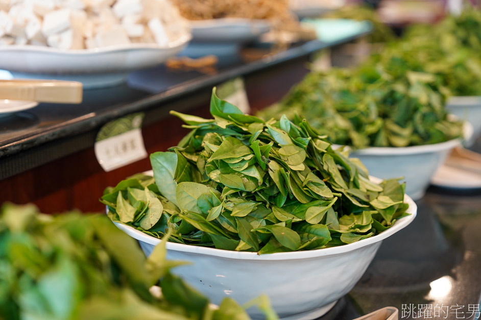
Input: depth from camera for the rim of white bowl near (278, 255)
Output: About 0.676 m
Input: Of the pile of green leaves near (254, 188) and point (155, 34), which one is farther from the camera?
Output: Point (155, 34)
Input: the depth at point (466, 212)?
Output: About 1.022 m
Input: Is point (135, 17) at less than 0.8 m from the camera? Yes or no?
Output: No
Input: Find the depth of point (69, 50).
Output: About 0.915 m
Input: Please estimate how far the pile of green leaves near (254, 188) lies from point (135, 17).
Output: About 0.399 m
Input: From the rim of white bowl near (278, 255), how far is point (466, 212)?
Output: About 0.451 m
